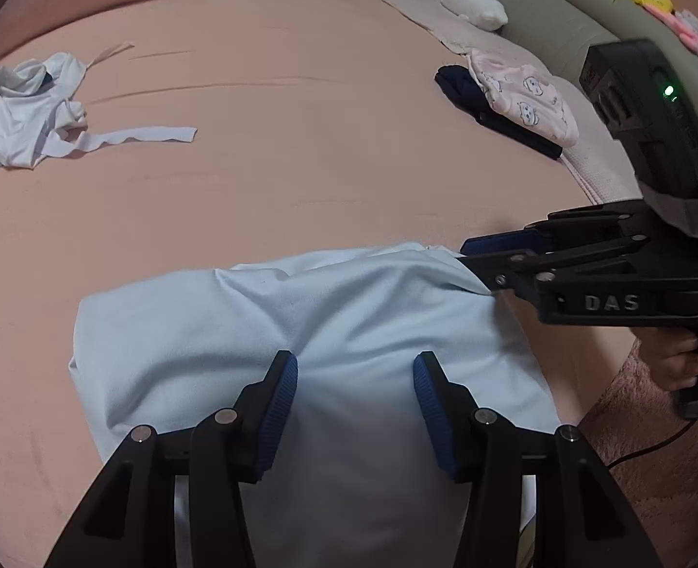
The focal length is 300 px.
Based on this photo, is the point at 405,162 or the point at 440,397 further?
the point at 405,162

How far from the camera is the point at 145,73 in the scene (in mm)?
216

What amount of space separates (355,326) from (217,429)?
80mm

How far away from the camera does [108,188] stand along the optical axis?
15.6 centimetres

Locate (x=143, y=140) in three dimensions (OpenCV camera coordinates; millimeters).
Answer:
(-168, -116, 180)

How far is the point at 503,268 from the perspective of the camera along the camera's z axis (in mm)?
126

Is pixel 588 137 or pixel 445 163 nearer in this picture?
pixel 445 163

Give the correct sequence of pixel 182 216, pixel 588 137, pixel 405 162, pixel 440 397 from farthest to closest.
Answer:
pixel 588 137, pixel 405 162, pixel 182 216, pixel 440 397

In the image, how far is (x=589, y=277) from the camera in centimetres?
9.3

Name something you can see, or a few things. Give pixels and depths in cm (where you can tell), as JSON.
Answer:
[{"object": "crumpled white garment", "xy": [25, 111]}, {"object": "pink bed", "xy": [312, 155], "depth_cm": 22.5}]

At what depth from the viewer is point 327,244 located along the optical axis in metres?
0.190

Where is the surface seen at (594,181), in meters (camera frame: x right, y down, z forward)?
(0.416, -0.174, 0.356)

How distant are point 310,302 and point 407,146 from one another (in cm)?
21.1

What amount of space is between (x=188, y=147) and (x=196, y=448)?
21.5cm

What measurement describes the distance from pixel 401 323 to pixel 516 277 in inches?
2.33

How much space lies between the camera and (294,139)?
0.226 meters

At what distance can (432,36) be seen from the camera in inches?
21.69

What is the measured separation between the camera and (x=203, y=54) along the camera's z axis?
25.7cm
